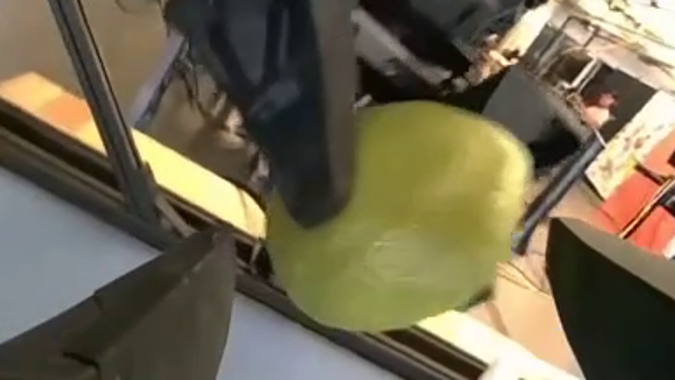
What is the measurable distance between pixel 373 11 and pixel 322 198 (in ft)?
0.278

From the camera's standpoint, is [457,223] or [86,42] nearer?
[457,223]

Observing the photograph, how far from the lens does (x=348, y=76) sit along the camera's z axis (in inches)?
4.82

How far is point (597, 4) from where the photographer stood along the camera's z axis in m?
4.603

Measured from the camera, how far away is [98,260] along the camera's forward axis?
47.9cm

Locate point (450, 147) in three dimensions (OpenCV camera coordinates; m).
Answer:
(0.023, -0.009, 0.115)

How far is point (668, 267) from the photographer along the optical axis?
0.085 metres

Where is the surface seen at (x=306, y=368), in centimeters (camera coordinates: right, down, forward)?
(-2.8, 16.1, 52.3)

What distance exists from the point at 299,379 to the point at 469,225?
0.429m

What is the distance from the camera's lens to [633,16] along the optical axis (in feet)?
14.583

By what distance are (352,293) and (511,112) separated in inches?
3.56

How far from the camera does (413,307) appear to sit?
11.8 centimetres

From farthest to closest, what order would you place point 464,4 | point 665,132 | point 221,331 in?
point 665,132 → point 464,4 → point 221,331

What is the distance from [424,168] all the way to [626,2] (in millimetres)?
5144

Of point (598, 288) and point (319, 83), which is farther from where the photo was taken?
point (319, 83)

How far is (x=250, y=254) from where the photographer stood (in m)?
0.585

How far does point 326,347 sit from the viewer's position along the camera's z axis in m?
0.565

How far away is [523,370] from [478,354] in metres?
0.119

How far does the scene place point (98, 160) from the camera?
1.838ft

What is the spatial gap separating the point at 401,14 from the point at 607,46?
5.006 meters

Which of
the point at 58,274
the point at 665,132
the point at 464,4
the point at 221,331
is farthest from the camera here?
the point at 665,132

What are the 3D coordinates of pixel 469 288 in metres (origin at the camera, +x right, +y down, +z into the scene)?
(0.027, 0.020, 0.119)

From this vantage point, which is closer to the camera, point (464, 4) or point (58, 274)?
point (464, 4)
